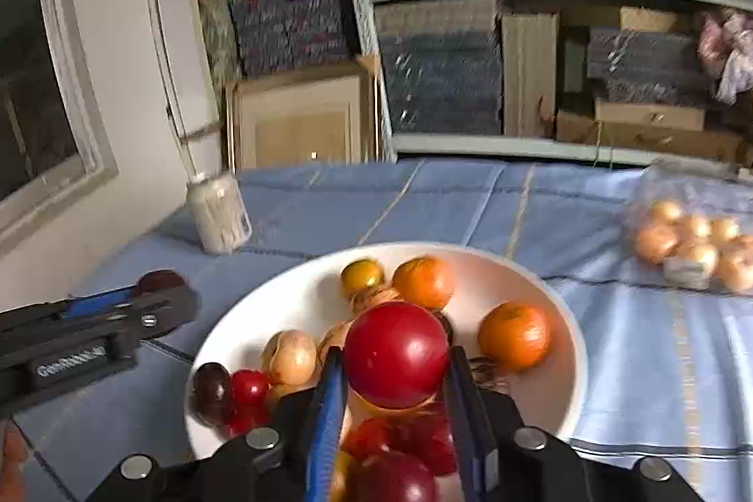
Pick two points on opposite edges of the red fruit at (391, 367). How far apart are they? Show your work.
Actual size ≈ 3.2 cm
Edge pixels: (380, 407), (411, 303)
Size in pixels = sqrt((411 - 380)^2 + (407 - 303)^2) = 109 px
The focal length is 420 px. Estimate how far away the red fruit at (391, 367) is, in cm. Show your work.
Depth = focal length * actual size / size in pixels = 420 * 3.2 / 109 = 12.3 cm
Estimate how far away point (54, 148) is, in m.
1.016
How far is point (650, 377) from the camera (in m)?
0.238
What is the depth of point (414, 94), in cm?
130.0
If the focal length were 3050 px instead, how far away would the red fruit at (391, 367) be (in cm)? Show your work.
Depth = focal length * actual size / size in pixels = 3050 * 3.2 / 109 = 89.5 cm
